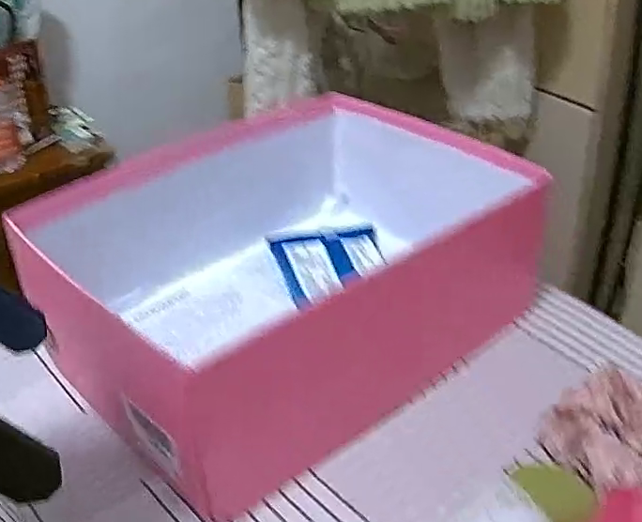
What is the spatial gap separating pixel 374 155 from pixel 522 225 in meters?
0.160

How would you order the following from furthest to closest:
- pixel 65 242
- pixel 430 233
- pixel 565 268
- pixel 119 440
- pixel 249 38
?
pixel 565 268, pixel 249 38, pixel 430 233, pixel 65 242, pixel 119 440

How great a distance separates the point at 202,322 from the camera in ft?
1.588

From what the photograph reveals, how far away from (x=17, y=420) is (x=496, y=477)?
0.967 ft

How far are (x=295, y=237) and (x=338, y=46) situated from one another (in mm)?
1193

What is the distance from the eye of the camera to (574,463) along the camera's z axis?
1.197 ft

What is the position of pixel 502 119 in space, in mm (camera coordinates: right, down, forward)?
(355, -288, 1338)

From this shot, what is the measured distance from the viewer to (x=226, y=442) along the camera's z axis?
31.0cm

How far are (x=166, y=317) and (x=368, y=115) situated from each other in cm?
22.1

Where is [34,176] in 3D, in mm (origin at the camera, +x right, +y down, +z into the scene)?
(-474, -160, 1112)

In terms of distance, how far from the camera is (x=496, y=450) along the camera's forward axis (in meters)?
0.387

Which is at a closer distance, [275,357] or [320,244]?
[275,357]

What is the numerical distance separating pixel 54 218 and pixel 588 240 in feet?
4.024

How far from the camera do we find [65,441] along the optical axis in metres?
0.390

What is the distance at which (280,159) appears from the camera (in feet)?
1.812

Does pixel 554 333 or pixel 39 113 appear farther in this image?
pixel 39 113

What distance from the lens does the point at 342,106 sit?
1.855ft

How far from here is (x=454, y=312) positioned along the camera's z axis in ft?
1.366

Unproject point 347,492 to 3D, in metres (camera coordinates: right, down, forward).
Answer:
(0.015, 0.123, 0.360)

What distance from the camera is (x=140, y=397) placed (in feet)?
1.067

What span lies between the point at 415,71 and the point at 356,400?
1.254 metres

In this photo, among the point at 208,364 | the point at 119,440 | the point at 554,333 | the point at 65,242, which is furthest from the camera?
the point at 554,333

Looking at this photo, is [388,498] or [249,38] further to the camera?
[249,38]
